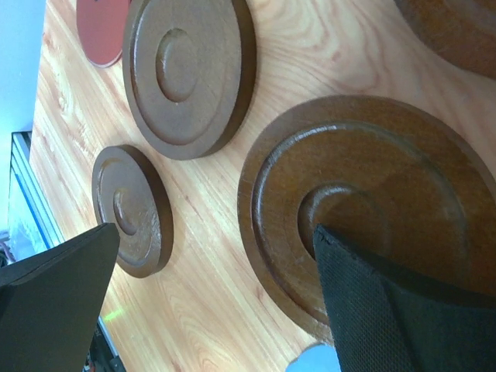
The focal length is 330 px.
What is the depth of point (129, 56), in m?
0.22
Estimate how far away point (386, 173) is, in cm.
12.1
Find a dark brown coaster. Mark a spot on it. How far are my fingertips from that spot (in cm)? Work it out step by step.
Where the fingertips would meet: pixel (212, 228), depth: about 14.9 cm
Dark brown coaster: pixel (129, 194), depth: about 26.1 cm
Ahead = object depth - fingertip depth = 26.1 - 14.9 = 11.2 cm
Right of the fingertips: about -7.0 cm
Down from the fingertips: about -1.2 cm
Total distance = sqrt(ahead^2 + right^2 + down^2) = sqrt(11.2^2 + (-7.0)^2 + (-1.2)^2) = 13.3 cm
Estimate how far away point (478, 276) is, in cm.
10.7
